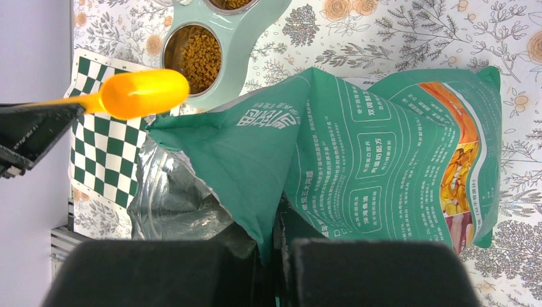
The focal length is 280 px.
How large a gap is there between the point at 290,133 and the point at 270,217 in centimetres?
4.7

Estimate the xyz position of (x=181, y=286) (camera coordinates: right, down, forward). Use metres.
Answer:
(-0.010, 0.014, 0.030)

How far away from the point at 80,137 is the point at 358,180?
687mm

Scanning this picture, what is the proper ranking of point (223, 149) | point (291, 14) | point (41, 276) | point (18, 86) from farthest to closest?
point (41, 276), point (18, 86), point (291, 14), point (223, 149)

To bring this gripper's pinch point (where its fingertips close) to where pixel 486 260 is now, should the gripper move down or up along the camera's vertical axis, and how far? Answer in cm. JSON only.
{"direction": "down", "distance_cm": 12.3}

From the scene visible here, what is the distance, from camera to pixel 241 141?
12.5 centimetres

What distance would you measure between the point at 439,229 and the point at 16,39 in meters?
0.86

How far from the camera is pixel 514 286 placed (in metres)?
0.36

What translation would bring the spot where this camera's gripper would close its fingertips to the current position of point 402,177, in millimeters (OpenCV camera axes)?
(91, -4, 44)

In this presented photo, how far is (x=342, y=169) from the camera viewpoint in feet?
0.56

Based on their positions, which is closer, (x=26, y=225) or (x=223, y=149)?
(x=223, y=149)

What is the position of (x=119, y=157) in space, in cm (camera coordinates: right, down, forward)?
(-34.2, 0.1, 60.8)

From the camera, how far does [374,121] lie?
0.18 metres

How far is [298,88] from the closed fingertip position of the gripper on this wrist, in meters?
0.06

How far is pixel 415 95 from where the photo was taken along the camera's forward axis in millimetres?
243

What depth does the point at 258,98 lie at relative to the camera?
151mm

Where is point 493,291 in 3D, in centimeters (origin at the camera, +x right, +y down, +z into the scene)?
(29.9, 18.4, 37.1)

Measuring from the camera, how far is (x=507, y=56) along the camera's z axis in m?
0.34

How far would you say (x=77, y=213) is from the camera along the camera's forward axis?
0.69 metres

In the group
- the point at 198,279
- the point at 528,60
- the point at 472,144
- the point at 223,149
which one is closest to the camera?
the point at 198,279

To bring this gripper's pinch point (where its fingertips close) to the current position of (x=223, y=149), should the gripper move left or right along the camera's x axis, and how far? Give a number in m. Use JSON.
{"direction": "left", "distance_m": 0.021}

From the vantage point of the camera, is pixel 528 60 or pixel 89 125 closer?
pixel 528 60

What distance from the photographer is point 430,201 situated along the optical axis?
206mm

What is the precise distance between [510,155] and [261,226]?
40.3cm

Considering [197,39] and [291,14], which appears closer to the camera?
[291,14]

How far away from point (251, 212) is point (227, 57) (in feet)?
1.25

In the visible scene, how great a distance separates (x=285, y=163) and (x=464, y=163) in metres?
0.19
